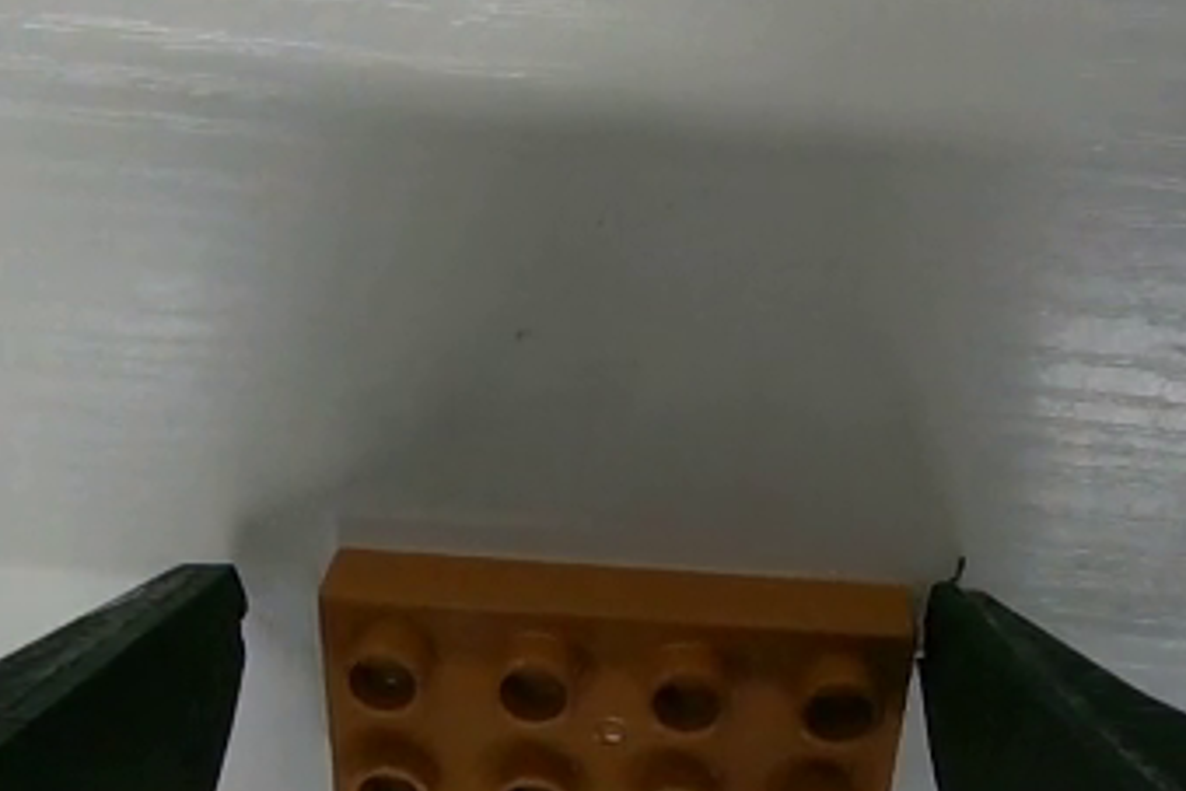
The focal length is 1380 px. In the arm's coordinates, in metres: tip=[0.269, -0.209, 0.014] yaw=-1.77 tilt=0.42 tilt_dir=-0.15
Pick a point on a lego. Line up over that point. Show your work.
Lego: at (530, 698)
Where the gripper would land: (570, 610)
Gap right in the picture ≈ -0.004 m
Gap up in the picture ≈ -0.009 m
Picture right, in the arm's axes = (cos(yaw), sin(yaw)) = (cos(-1.77), sin(-1.77)) = (-0.198, -0.980)
Picture up, in the arm's axes = (-sin(yaw), cos(yaw)) = (0.980, -0.198)
Move = gap right × picture right + gap up × picture up = -0.004 × (-0.198, -0.980) + (-0.009) × (0.980, -0.198) = (-0.008, 0.006) m
Goal = tip + move = (0.269, -0.209) + (-0.008, 0.006) = (0.261, -0.203) m
Distance to move = √((-0.008)² + 0.006²) = 0.010 m
Already lined up (within 0.02 m)? 0.010 < 0.02, so yes
